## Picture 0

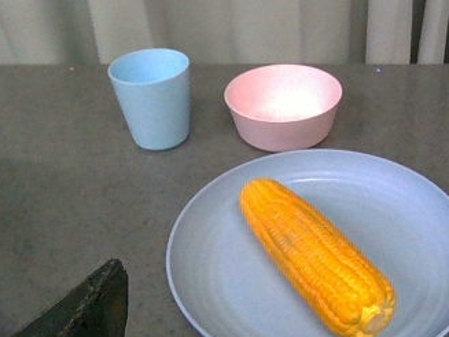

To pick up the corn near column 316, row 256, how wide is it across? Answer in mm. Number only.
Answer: 48
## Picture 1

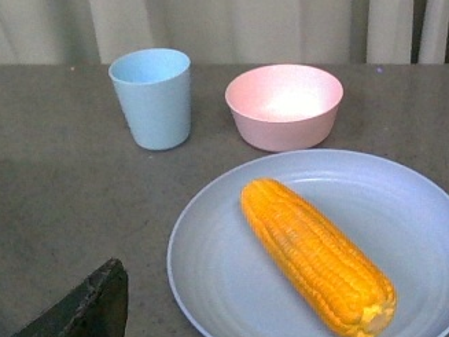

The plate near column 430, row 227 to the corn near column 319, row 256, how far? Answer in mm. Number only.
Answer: 118
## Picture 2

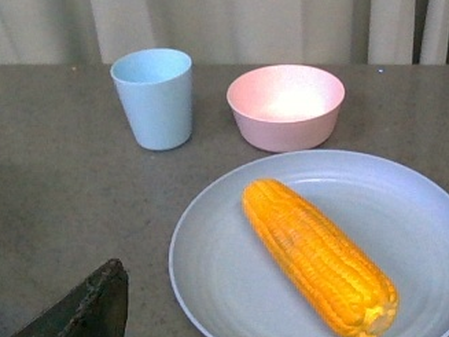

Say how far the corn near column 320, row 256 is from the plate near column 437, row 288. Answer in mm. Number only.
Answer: 95
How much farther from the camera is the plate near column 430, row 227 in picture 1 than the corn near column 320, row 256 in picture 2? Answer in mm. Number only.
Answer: 74
